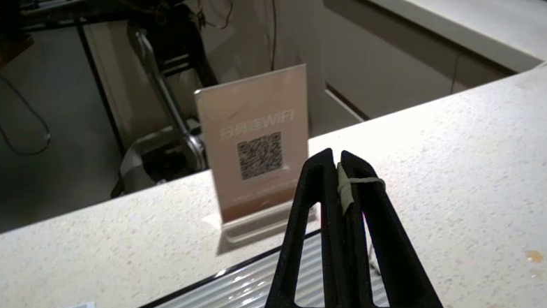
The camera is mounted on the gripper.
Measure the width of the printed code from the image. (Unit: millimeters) 42 millimetres
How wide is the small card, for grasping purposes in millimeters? 100 millimetres
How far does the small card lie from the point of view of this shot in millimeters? 399 millimetres
